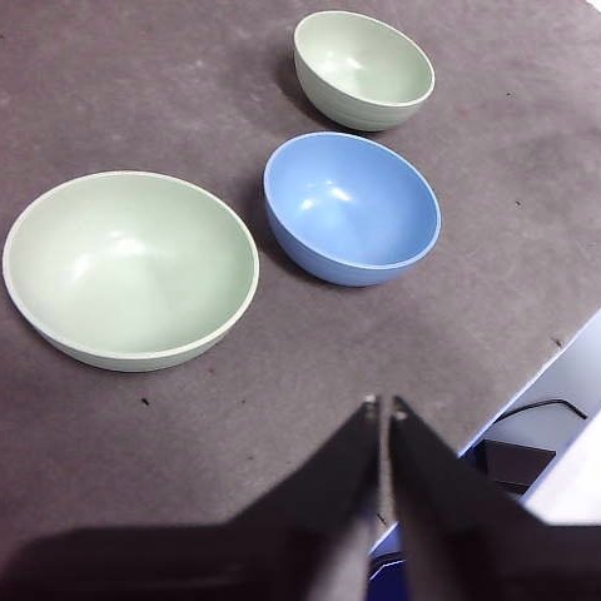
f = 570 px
Operator: Does the top bowl at 363,71 have a width below 6 cm?
Robot: No
Operator: If the robot picked up the top bowl at 363,71, which way would it have to carry it in the image to reach the blue bowl at 352,209, down or up?
Robot: down
